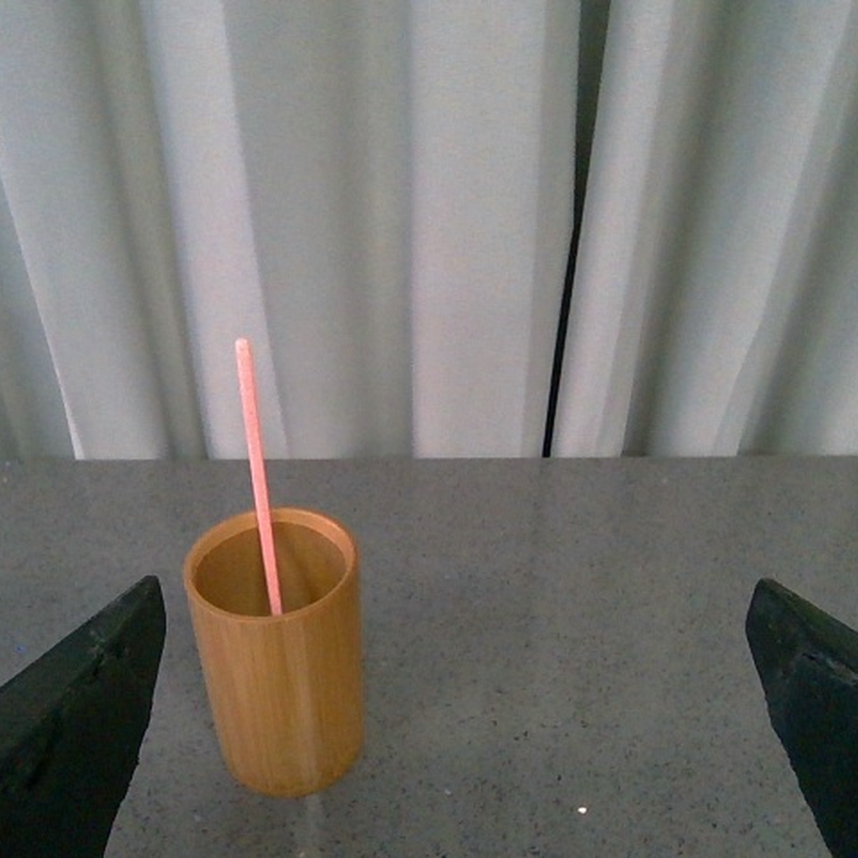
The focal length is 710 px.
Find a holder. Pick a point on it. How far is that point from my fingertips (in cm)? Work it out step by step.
Where the fingertips would meet: at (439, 597), depth ~ 10.0 cm
Holder: at (274, 653), depth ~ 30.9 cm
Ahead = object depth - fingertip depth = 30.9 - 10.0 = 20.9 cm
Right of the fingertips ~ -5.5 cm
Down from the fingertips ~ 7.1 cm
Straight-line distance = sqrt(ahead**2 + right**2 + down**2) = sqrt(20.9**2 + (-5.5)**2 + 7.1**2) = 22.7 cm
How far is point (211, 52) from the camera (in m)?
0.47
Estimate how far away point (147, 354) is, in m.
0.63
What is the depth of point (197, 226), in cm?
54.9
